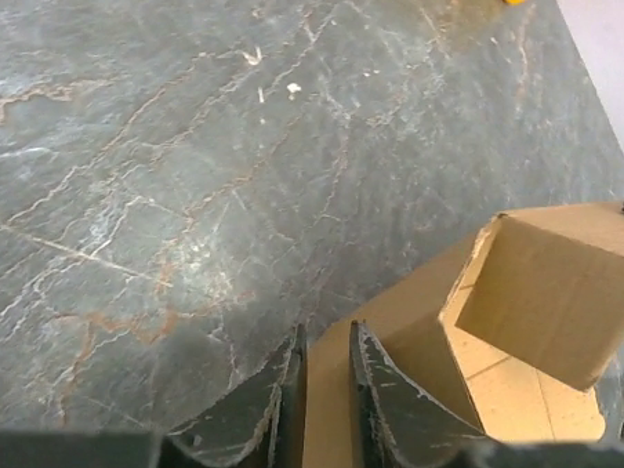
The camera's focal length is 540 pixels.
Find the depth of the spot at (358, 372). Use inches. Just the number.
4.2

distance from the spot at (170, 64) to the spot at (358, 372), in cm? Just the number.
16.1

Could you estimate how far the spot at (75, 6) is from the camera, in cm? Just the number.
19.9

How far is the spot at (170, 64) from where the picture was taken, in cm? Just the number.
22.0

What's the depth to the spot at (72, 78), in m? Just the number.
0.190

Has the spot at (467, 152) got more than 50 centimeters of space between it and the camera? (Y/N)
N

